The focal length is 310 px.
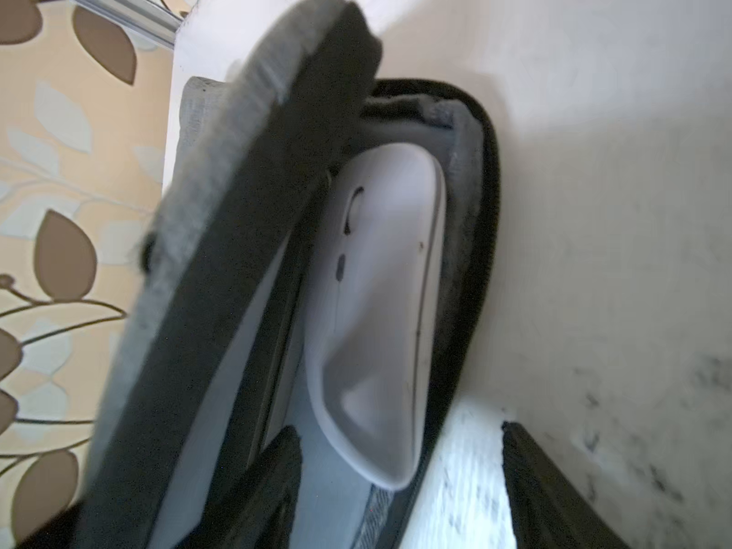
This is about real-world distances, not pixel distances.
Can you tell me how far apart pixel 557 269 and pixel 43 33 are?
62.2 cm

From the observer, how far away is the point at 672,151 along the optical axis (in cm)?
7.9

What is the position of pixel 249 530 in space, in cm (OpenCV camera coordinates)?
(-2.5, 5.1, 6.8)

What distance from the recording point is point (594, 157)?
91 millimetres

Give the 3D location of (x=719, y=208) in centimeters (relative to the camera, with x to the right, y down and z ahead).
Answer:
(9.1, -1.6, 7.2)

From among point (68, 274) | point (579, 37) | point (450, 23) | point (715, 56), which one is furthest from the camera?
point (68, 274)

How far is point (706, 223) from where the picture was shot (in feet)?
0.24

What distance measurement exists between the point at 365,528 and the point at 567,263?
0.13 m

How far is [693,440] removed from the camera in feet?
0.24

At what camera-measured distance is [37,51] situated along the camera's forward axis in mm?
410

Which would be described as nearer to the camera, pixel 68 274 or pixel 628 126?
pixel 628 126

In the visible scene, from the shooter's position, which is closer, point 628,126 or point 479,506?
point 628,126

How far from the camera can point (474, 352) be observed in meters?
0.12

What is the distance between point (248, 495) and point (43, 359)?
53.2 centimetres

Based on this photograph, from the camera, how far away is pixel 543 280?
100 mm

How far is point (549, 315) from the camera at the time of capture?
9.8 centimetres

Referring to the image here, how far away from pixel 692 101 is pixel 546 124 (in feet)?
0.12
